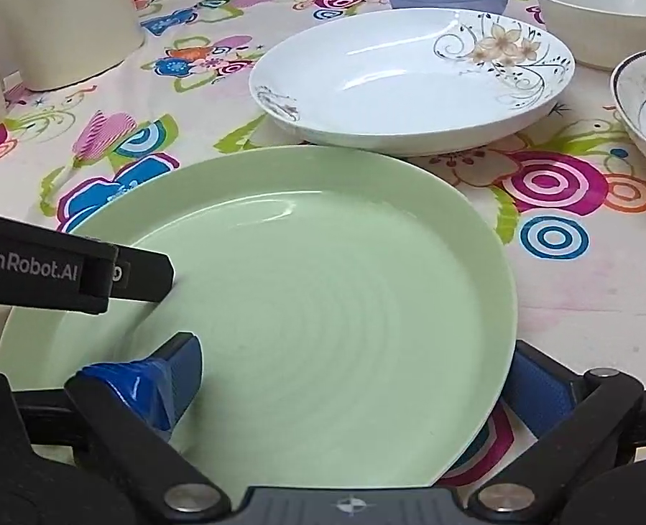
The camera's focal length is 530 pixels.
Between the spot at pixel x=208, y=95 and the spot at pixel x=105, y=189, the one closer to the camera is the spot at pixel x=105, y=189.
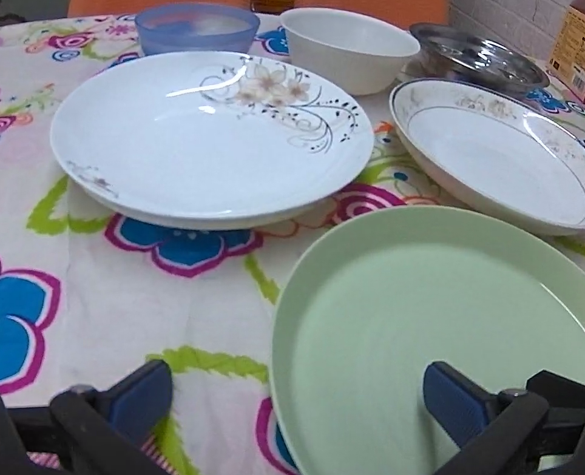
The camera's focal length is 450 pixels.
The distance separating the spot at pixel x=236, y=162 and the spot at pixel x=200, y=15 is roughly 0.201 m.
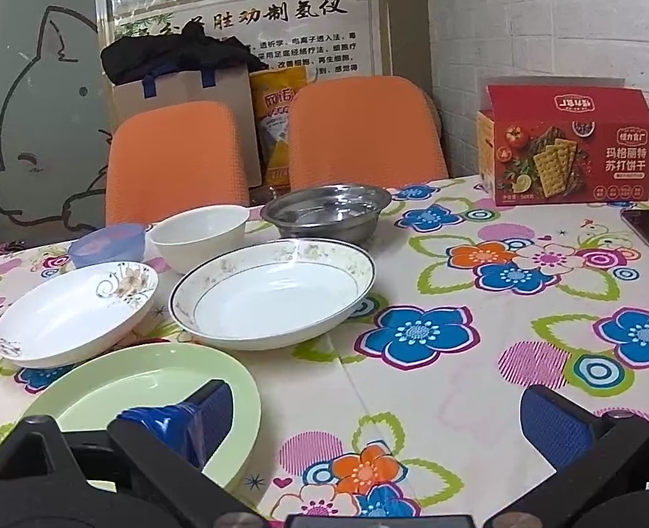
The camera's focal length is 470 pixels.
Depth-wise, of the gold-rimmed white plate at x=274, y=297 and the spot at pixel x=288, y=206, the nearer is the gold-rimmed white plate at x=274, y=297.
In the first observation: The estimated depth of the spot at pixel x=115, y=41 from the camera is 0.439 m.
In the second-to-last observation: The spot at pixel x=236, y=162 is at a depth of 0.260 m.
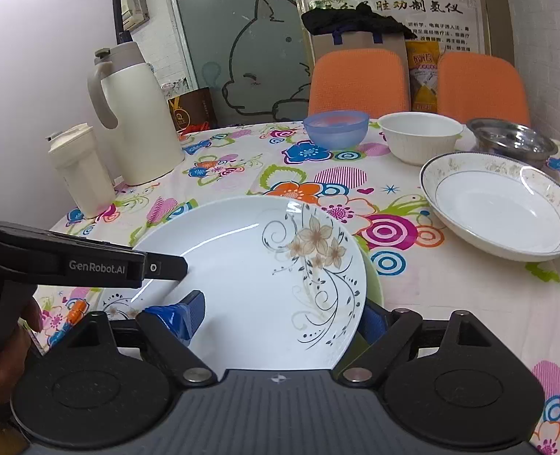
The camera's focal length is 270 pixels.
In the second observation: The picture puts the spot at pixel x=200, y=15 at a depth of 0.371 m.
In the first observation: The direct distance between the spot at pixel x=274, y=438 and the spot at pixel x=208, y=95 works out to 0.278 m.
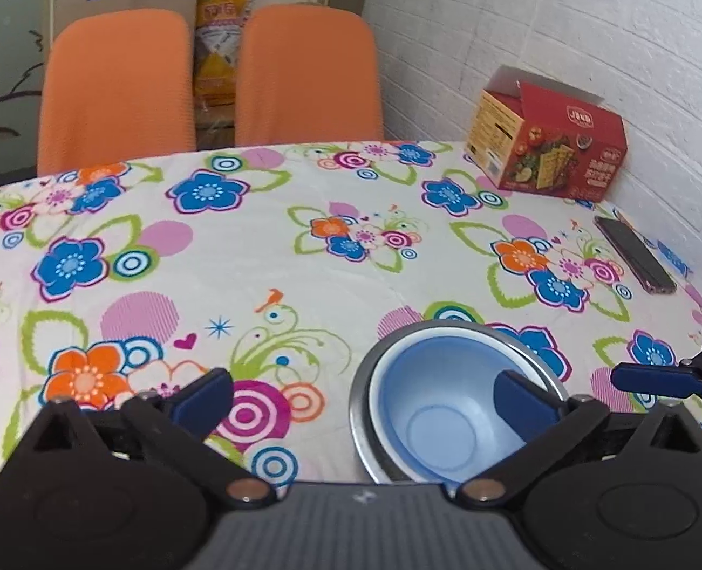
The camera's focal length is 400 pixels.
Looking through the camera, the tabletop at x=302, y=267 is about 0.354 m away.
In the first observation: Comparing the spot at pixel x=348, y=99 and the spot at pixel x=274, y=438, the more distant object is the spot at pixel x=348, y=99.
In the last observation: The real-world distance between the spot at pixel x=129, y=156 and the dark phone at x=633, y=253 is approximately 0.968 m.
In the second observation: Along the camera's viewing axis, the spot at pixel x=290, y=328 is 0.172 m out.
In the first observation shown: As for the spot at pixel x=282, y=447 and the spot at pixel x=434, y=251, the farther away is the spot at pixel x=434, y=251.
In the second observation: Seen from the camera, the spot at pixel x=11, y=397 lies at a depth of 0.140 m.
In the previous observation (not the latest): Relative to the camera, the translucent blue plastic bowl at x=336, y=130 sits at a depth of 0.352 m.
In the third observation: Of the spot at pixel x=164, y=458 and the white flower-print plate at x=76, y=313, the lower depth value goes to the spot at pixel x=164, y=458.
